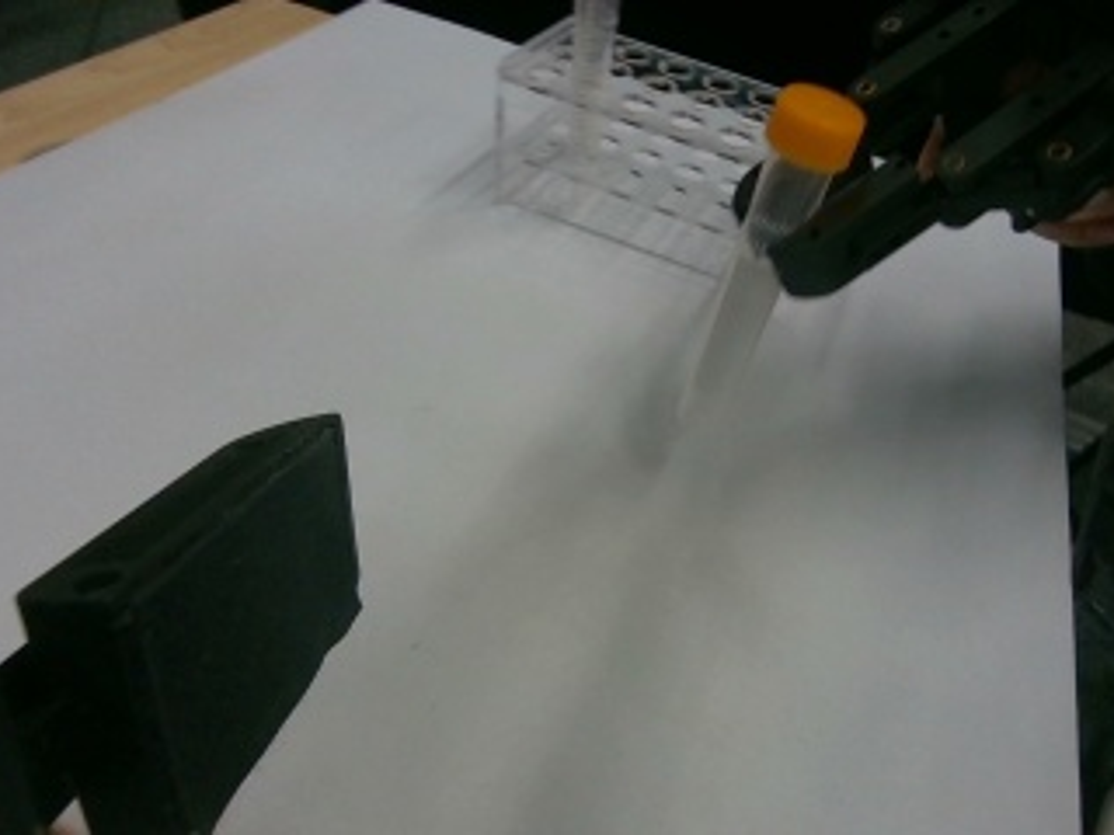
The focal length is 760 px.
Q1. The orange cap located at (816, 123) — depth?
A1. about 0.170 metres

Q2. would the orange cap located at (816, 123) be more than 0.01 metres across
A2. yes

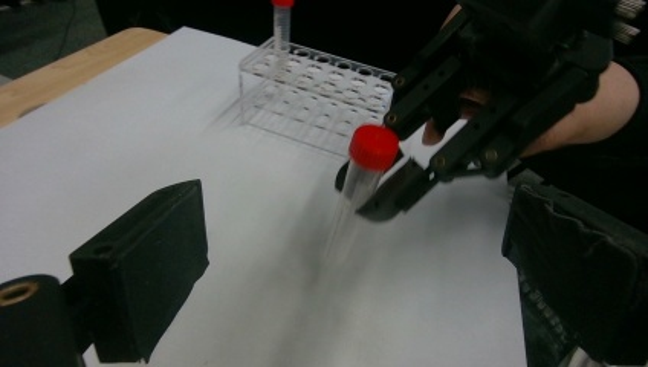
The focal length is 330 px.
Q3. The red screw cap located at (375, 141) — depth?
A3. about 0.157 metres

